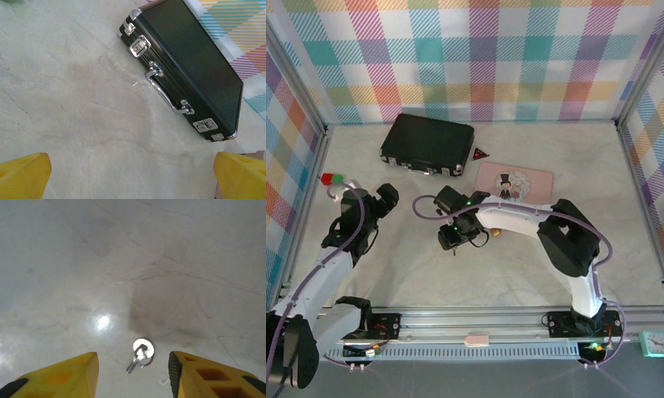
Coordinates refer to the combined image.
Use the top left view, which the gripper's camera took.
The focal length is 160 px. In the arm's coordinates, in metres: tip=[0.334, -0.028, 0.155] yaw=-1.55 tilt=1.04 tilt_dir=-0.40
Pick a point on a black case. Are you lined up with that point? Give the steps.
Black case: at (187, 70)
Going straight down, the gripper lands at: (66, 171)
Offset right in the image ≈ 0.158 m
Offset up in the image ≈ 0.161 m
Image right, in the arm's axes = (cos(yaw), sin(yaw)) = (cos(-1.55), sin(-1.55)) = (0.021, -1.000)
Image up, in the arm's axes = (-sin(yaw), cos(yaw)) = (1.000, 0.021)
Move = offset right · image right + offset up · image up = 0.158 · (0.021, -1.000) + 0.161 · (1.000, 0.021) = (0.164, -0.155) m
New position = tip + move = (0.334, -0.028) + (0.164, -0.155) = (0.498, -0.183) m
Distance to move = √(0.164² + (-0.155)²) = 0.226 m
Lined up (within 0.02 m)? 0.226 ≥ 0.02, so no
